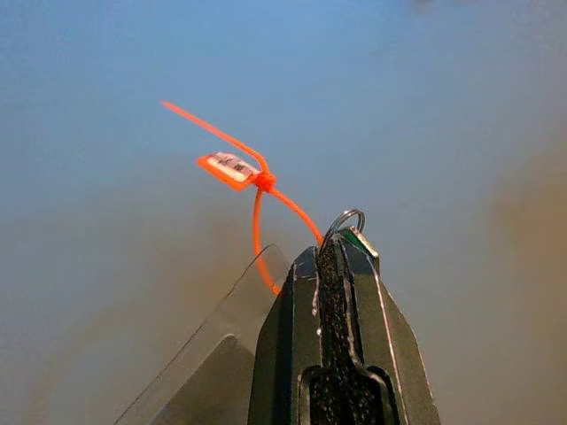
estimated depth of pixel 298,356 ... 0.07 m.
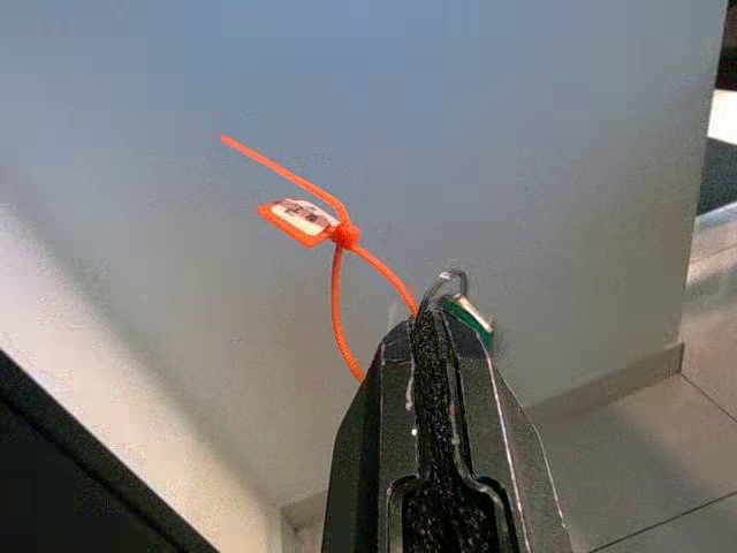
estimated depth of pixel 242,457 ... 0.79 m.
